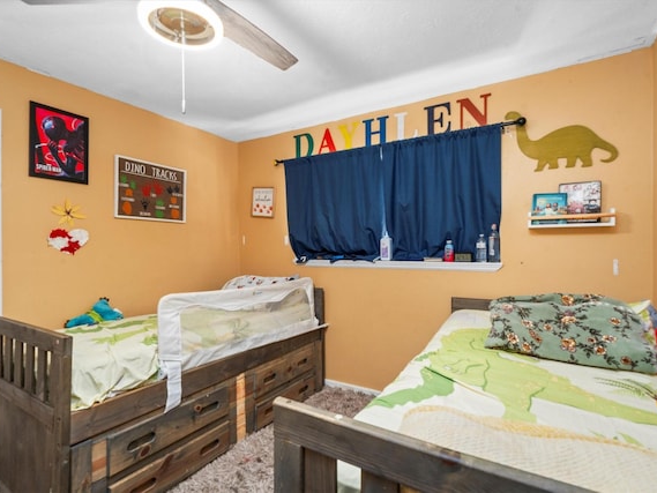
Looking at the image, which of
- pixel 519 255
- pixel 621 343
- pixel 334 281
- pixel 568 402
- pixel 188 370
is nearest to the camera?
pixel 568 402

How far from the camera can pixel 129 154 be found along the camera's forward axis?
2.72 metres

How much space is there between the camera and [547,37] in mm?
1884

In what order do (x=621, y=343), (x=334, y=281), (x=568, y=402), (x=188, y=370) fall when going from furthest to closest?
(x=334, y=281) → (x=188, y=370) → (x=621, y=343) → (x=568, y=402)

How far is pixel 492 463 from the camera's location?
0.53 m

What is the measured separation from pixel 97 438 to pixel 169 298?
2.17 ft

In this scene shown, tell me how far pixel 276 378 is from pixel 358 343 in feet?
2.57

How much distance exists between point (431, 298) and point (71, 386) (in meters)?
2.19

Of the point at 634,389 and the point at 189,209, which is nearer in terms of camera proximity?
the point at 634,389

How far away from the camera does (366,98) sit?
106 inches

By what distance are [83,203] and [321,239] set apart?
183 centimetres

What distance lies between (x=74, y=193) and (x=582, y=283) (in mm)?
3496

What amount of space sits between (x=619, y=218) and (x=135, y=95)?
3474mm

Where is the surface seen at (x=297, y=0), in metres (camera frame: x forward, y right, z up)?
(1.63, -0.15, 1.21)

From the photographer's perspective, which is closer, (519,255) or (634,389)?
(634,389)

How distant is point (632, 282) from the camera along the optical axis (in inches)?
76.0

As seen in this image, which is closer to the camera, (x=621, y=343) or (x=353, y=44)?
(x=621, y=343)

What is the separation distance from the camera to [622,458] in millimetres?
772

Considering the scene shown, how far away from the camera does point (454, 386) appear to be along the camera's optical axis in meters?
1.22

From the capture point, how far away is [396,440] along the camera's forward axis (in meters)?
0.61

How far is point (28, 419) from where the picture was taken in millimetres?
1541

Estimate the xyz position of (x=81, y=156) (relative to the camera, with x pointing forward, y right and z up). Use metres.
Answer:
(2.43, -1.78, 0.65)

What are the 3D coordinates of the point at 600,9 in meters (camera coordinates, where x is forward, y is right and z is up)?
(1.65, 1.40, 1.21)
